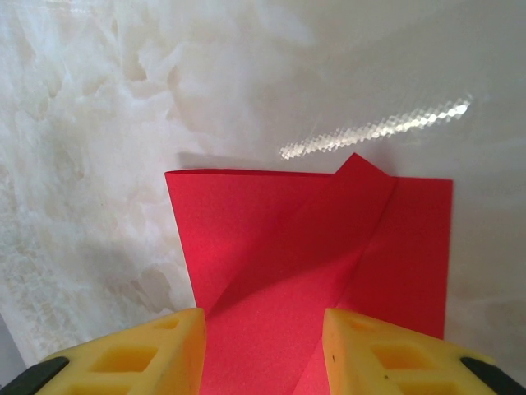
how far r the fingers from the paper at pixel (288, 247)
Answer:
Around 2.3 cm, I'd say.
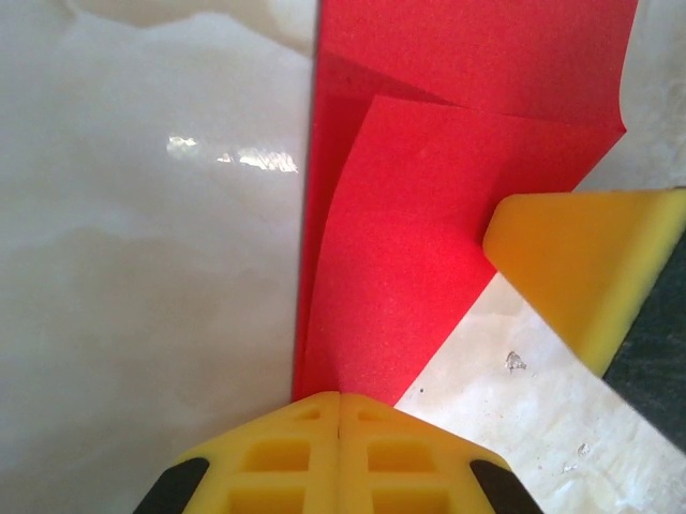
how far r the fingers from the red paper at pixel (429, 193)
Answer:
Around 5.2 cm, I'd say.
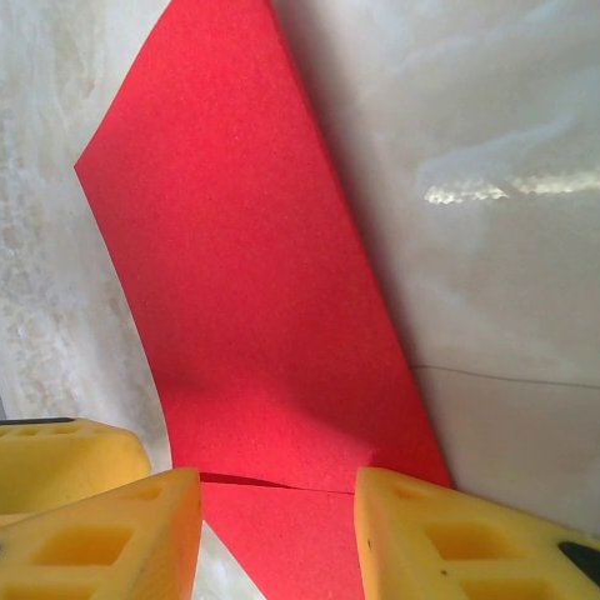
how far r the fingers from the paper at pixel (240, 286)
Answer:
Around 4.3 cm, I'd say.
